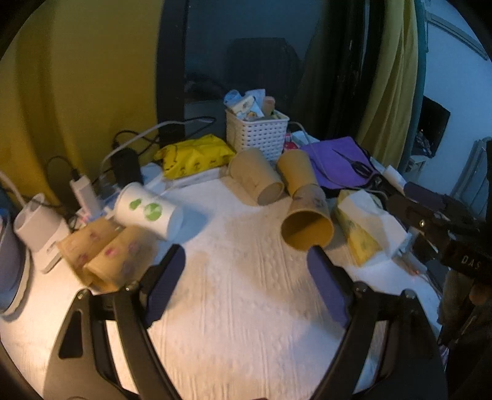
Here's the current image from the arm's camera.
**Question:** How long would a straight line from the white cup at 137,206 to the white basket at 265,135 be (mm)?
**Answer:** Roughly 248 mm in a straight line.

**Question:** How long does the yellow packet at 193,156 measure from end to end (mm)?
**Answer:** Around 127 mm, longest side.

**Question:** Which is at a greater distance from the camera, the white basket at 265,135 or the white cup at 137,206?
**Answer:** The white basket, by depth.

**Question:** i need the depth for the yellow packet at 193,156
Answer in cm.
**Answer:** It's 31.2 cm away.

